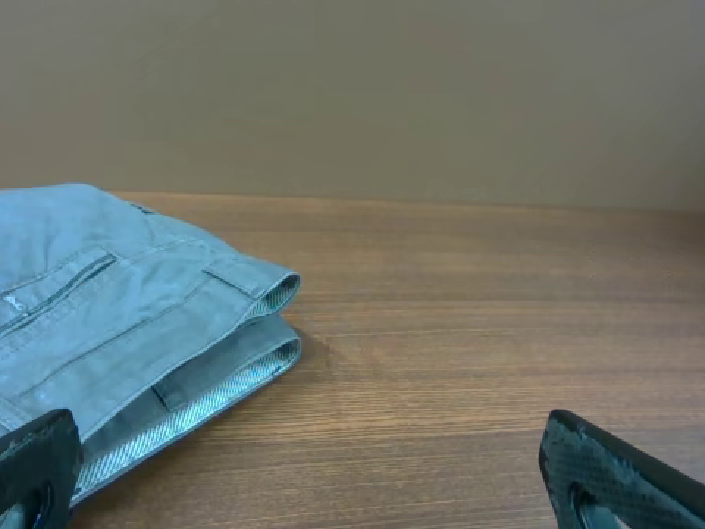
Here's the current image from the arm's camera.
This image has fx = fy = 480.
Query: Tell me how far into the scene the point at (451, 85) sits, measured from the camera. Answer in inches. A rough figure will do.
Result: 23in
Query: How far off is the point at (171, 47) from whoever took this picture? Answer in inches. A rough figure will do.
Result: 20in
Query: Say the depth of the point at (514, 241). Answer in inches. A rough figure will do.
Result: 24in
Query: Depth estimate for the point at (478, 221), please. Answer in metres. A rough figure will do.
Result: 0.63m
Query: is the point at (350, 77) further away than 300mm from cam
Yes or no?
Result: yes
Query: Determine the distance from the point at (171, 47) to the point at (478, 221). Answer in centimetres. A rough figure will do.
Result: 42cm
